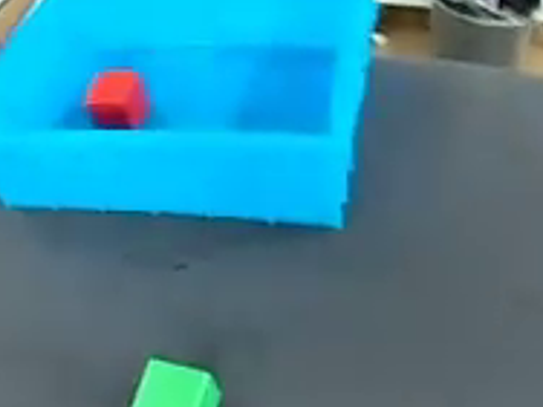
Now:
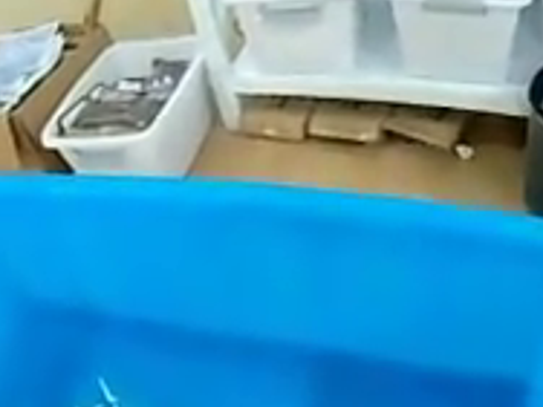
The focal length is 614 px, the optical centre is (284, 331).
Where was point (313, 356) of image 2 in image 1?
[262, 50]
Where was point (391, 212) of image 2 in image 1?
out of view
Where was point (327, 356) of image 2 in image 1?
[269, 50]
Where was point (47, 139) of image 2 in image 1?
hidden
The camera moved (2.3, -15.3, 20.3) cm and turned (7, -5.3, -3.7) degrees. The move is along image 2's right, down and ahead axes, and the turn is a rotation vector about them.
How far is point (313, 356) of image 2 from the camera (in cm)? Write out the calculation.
In image 1: (262, 50)
Lens distortion: too large to triangulate
Depth by eye: about 20.9 cm
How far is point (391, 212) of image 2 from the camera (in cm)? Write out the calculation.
In image 1: out of view, so can't triangulate
Depth by eye: about 15.1 cm
